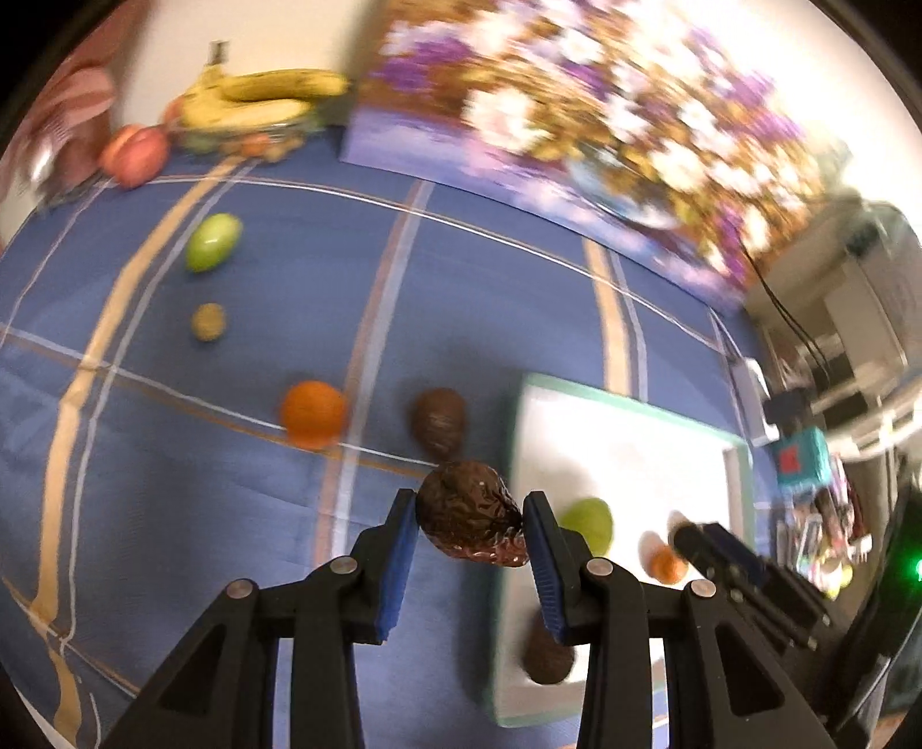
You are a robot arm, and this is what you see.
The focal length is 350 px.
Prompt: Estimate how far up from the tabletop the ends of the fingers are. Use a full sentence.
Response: To bring its tips level with the tabletop, the hand must descend 80 mm.

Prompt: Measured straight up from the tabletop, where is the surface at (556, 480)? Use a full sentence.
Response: Relative to the tabletop, the height of the surface at (556, 480) is 0 mm.

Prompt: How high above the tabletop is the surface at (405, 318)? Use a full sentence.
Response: Measured up from the tabletop, the surface at (405, 318) is at 0 mm.

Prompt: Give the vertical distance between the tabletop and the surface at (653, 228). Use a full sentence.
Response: The surface at (653, 228) is 50 mm above the tabletop.

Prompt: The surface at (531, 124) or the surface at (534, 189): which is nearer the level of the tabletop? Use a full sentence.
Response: The one that's lower is the surface at (534, 189).

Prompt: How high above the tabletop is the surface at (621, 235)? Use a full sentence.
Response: The surface at (621, 235) is 21 mm above the tabletop.

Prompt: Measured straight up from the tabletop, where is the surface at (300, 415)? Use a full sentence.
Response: Relative to the tabletop, the height of the surface at (300, 415) is 25 mm.

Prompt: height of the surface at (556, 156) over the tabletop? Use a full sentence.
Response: Relative to the tabletop, the height of the surface at (556, 156) is 71 mm.

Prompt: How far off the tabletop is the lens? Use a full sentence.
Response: The camera is 208 mm above the tabletop.

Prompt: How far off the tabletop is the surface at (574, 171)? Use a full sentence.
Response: Measured up from the tabletop, the surface at (574, 171) is at 65 mm.

